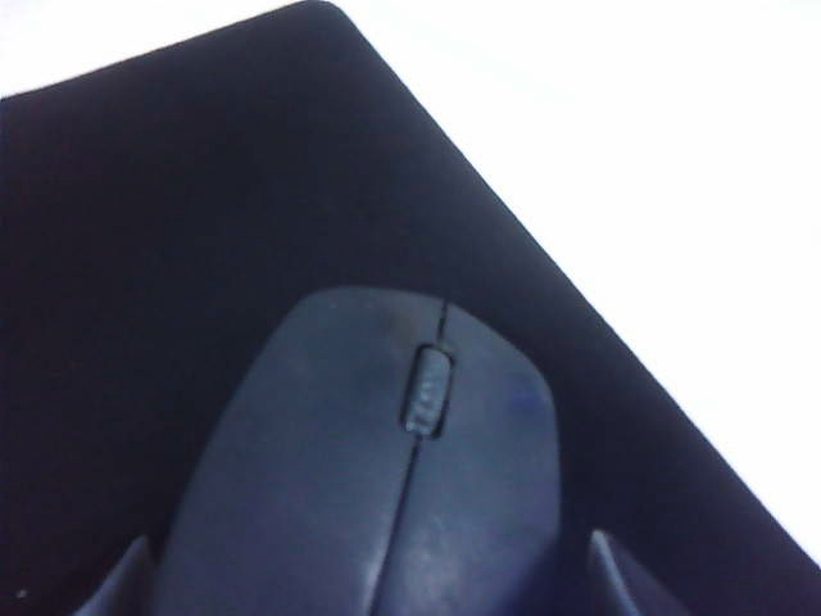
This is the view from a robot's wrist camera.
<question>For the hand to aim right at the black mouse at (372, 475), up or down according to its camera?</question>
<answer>up</answer>
